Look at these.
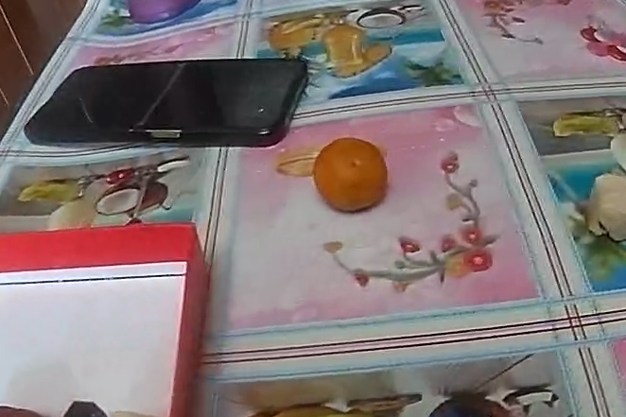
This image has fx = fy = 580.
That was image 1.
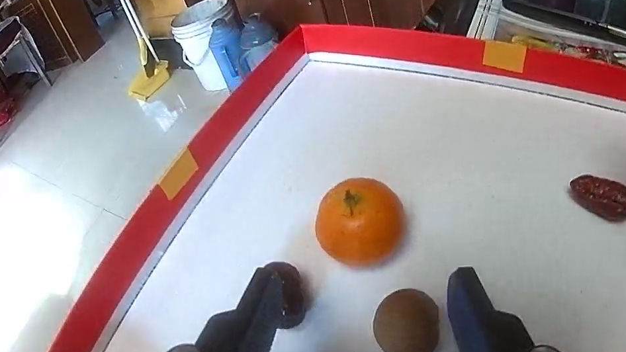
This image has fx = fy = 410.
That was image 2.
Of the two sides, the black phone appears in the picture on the right.
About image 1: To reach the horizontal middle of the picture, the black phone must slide right.
